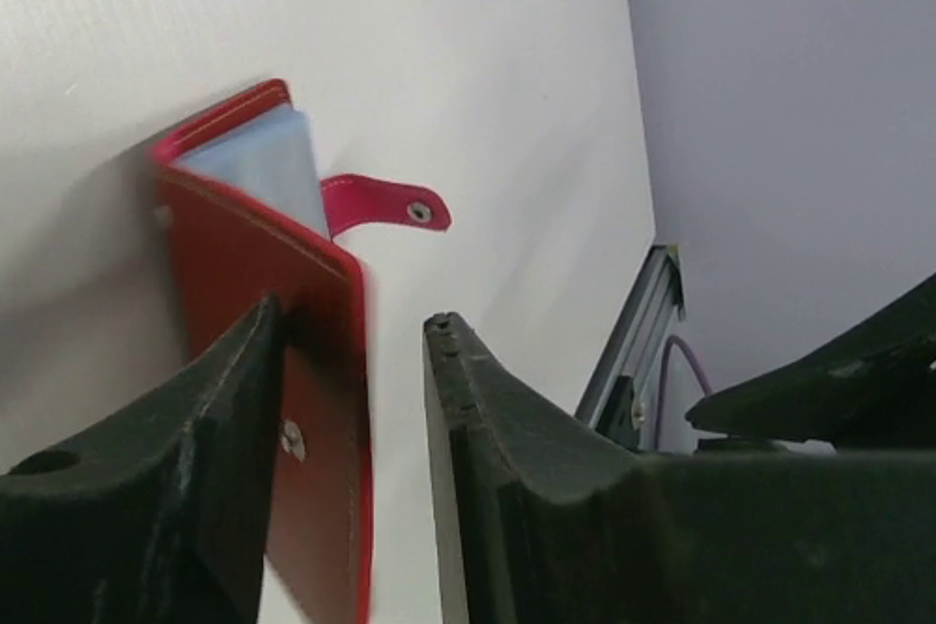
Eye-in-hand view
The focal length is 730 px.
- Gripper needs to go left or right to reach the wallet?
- Left.
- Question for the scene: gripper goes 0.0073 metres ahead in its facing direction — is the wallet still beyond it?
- Yes.
